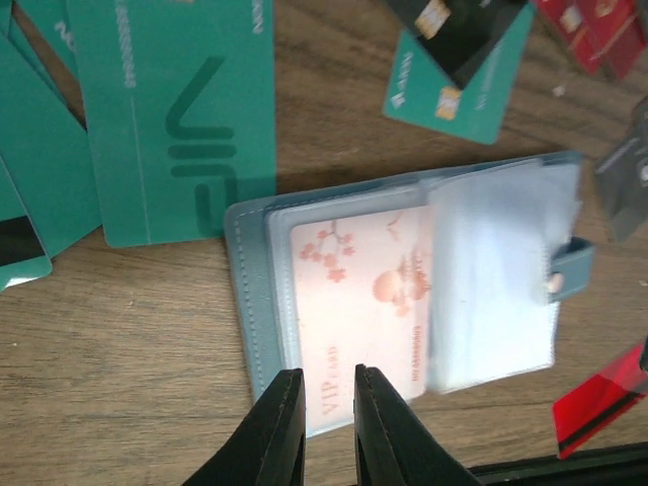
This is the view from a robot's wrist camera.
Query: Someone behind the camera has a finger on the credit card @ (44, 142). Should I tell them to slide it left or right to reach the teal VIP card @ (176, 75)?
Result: Right.
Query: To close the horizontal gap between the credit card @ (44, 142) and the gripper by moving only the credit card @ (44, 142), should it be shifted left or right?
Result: Right.
